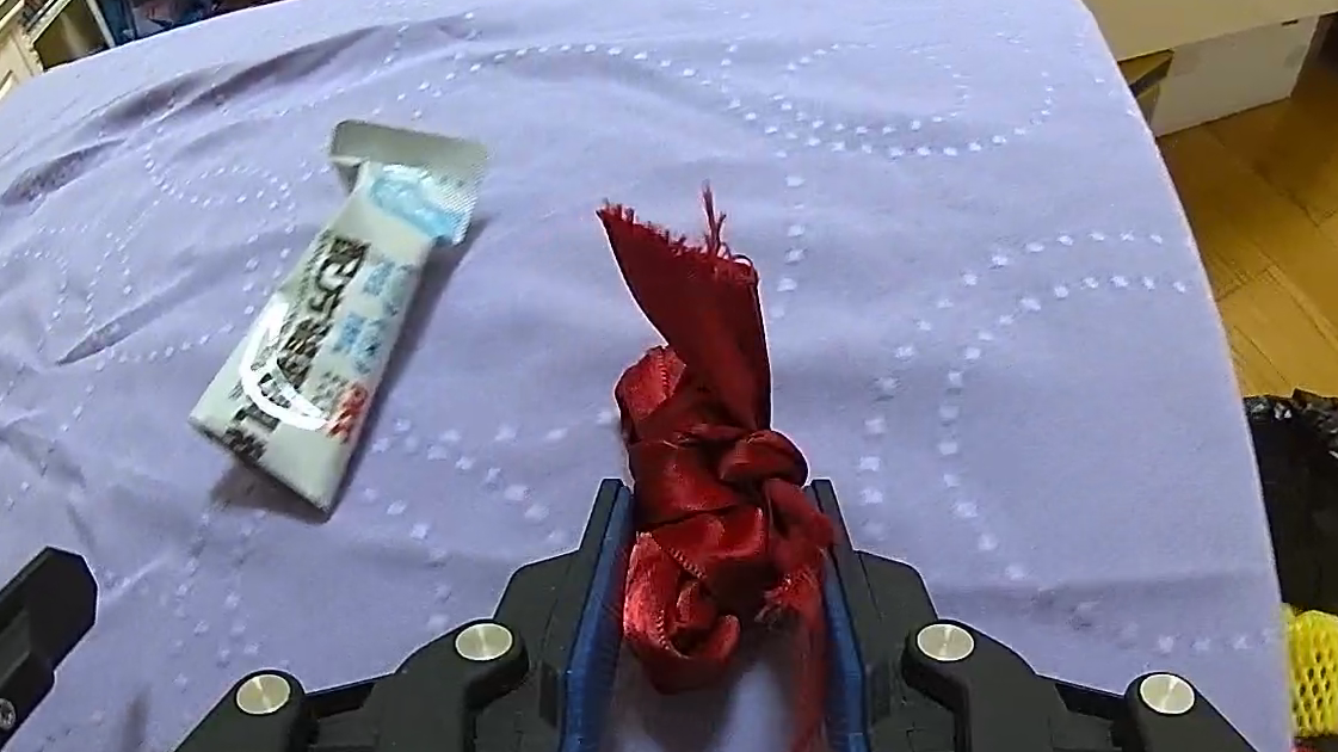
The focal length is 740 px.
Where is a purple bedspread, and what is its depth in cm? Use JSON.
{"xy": [598, 127], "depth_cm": 20.6}
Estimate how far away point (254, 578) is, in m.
0.12
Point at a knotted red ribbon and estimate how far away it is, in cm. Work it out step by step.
Position in the image: (717, 485)
Edge pixels: (632, 489), (807, 478)
Size in the image = sqrt((807 - 632)^2 + (489 - 478)^2) = 175 px
True size: about 2.8 cm
Depth = focal length * true size / size in the image = 740 * 2.8 / 175 = 11.8 cm
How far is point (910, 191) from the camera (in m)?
0.18
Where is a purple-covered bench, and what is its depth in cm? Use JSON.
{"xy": [956, 222], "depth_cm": 16.8}
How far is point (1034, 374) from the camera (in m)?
0.14
